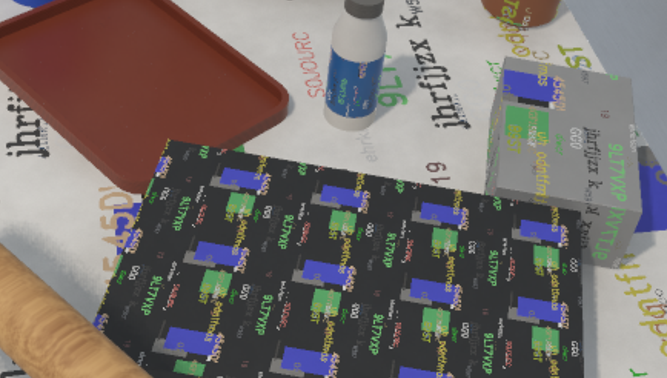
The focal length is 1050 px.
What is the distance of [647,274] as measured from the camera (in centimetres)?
78.3

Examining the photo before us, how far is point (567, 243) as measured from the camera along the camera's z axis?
0.720m

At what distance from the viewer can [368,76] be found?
82.4cm

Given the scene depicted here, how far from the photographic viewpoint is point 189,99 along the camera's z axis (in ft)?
2.852

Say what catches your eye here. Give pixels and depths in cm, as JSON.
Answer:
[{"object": "box", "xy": [358, 314], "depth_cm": 66.2}, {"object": "tray", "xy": [131, 77], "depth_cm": 88.1}]

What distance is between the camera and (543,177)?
0.752 metres

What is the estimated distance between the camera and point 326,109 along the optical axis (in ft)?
2.837

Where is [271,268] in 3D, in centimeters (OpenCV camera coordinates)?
(-4.0, 5.1, 68.2)

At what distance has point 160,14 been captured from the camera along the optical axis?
945mm

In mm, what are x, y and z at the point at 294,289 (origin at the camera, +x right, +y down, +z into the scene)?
(-24, 63, 672)

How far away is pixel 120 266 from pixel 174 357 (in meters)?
0.078

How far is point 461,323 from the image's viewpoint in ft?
2.178
